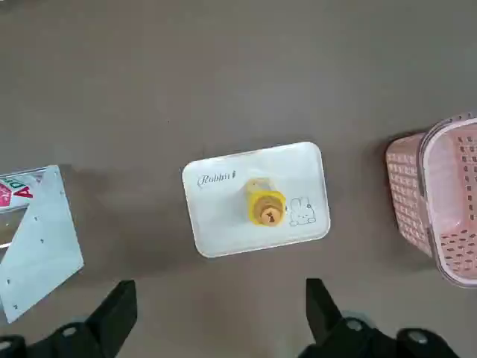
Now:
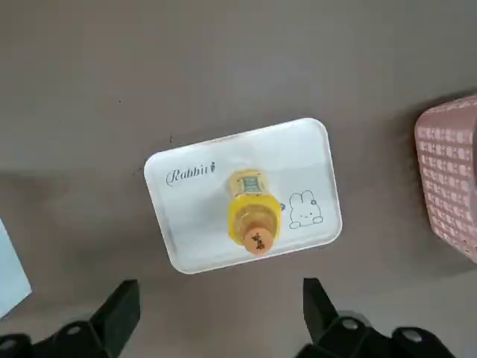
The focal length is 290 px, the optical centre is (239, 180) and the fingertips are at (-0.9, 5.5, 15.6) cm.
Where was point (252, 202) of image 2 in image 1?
[265, 195]
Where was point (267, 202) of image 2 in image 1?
[276, 195]
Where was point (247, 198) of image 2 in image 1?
[261, 192]
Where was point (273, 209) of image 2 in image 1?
[281, 200]
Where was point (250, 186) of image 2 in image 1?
[264, 187]
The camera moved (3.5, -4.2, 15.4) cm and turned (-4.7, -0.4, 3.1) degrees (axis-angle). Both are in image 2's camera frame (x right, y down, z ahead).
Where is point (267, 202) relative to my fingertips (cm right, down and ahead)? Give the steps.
In image 1: (276, 195)
Lens distortion: small
Without the rotation = (276, 195) rotated by (4.7, 0.4, -3.1) degrees = (278, 169)
Shift in y = 169 - 202 = -33 px
Pixels from centre = 169 - 180 = -11 px
Depth = (focal length * move down - pixels from centre * move ahead) / shift = (290 * (-4.2) - (-11) * 15.4) / (-33) = (-1218 - (-169.4)) / (-33) = -1048.6 / (-33) = 31.8 cm
Right of the camera = (x - centre x) * depth / focal length = (267 - 239) * 31.8 / 290 = 3.1 cm
Down from the camera = (y - centre y) * depth / focal length = (202 - 180) * 31.8 / 290 = 2.4 cm
Offset = (right, down, depth) - fingertips = (3.1, 2.4, 31.8) - (-0.9, 5.5, 15.6) = (4.0, -3.1, 16.2) cm
Is that point where the fingertips would close? no
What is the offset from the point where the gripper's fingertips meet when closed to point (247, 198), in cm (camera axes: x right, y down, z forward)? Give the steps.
In image 1: (261, 192)
Lens distortion: small
Without the rotation = (261, 192) rotated by (4.7, 0.4, -3.1) degrees = (263, 167)
Shift in y = 167 - 198 = -31 px
Pixels from centre = 167 - 180 = -13 px
Depth = (focal length * move down - pixels from centre * move ahead) / shift = (290 * (-4.2) - (-13) * 15.4) / (-31) = (-1218 - (-200.2)) / (-31) = -1017.8 / (-31) = 32.8 cm
Right of the camera = (x - centre x) * depth / focal length = (247 - 239) * 32.8 / 290 = 0.9 cm
Down from the camera = (y - centre y) * depth / focal length = (198 - 180) * 32.8 / 290 = 2.0 cm
Offset = (right, down, depth) - fingertips = (0.9, 2.0, 32.8) - (-0.9, 5.5, 15.6) = (1.8, -3.5, 17.2) cm
Is that point where the fingertips would close? no
